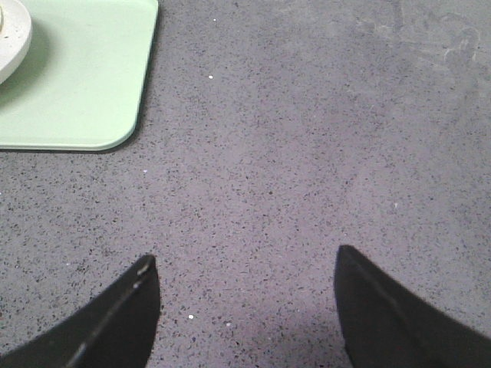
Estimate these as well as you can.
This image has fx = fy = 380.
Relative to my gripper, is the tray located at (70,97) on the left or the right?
Left.
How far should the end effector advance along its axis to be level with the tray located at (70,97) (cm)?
30.0 cm.
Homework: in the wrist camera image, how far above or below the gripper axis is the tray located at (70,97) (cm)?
0.7 cm up.
